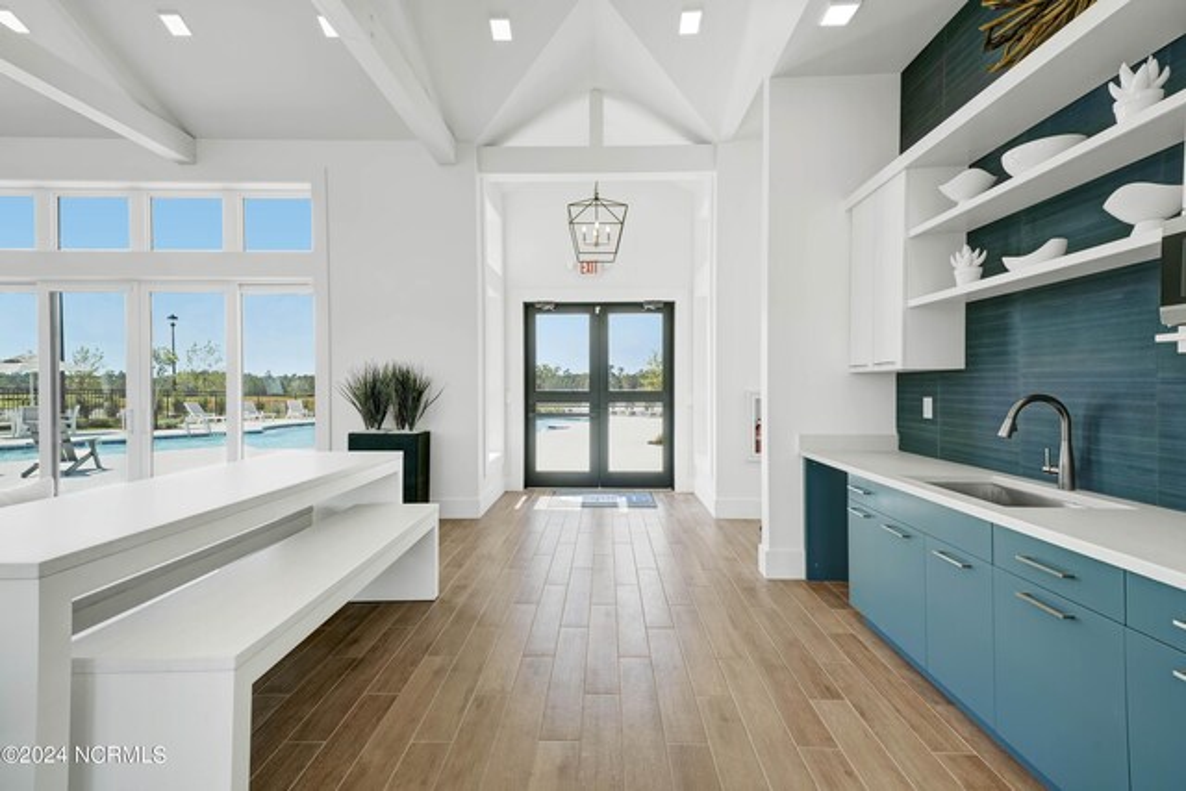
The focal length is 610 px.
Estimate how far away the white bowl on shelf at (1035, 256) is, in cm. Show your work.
Opposite edges: (1004, 267), (1068, 243)
Actual size ≈ 25.4 cm
Size in the image = sqrt((1068 - 1004)^2 + (267 - 243)^2) = 68 px
Distance from the camera = focal length * actual size / size in the image = 610 * 25.4 / 68 = 227.9 cm
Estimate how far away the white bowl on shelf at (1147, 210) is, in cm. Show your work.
Opposite edges: (1102, 206), (1181, 206)
Actual size ≈ 23.6 cm
Size in the image = 1181 - 1102 = 79 px
Distance from the camera = focal length * actual size / size in the image = 610 * 23.6 / 79 = 182.2 cm
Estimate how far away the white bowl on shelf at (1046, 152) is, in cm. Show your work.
Opposite edges: (1006, 173), (1083, 134)
Actual size ≈ 32.0 cm
Size in the image = sqrt((1083 - 1006)^2 + (173 - 134)^2) = 86 px
Distance from the camera = focal length * actual size / size in the image = 610 * 32.0 / 86 = 227.0 cm
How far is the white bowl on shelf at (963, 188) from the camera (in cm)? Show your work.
Opposite edges: (946, 198), (988, 171)
Actual size ≈ 22.0 cm
Size in the image = sqrt((988 - 946)^2 + (198 - 171)^2) = 50 px
Distance from the camera = focal length * actual size / size in the image = 610 * 22.0 / 50 = 268.4 cm
